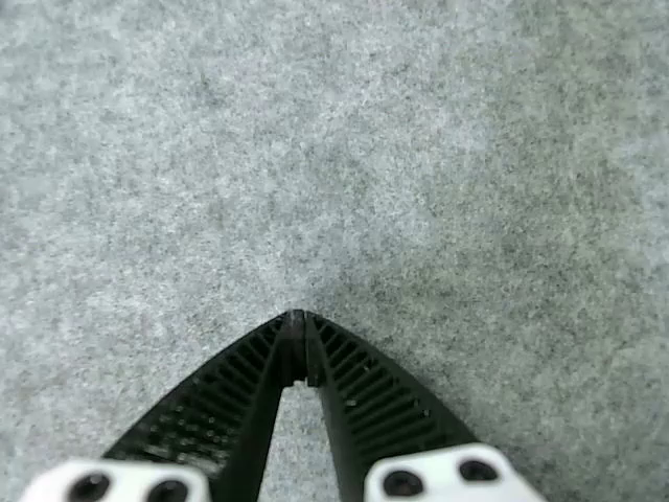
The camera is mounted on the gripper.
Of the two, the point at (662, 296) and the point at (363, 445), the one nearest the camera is the point at (363, 445).
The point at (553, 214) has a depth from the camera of 0.127 metres.
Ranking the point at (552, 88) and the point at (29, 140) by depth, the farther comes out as the point at (29, 140).
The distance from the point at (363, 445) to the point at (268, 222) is 0.074 metres.
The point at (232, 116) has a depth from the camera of 0.143 metres.
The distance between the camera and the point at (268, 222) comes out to 0.138 metres.
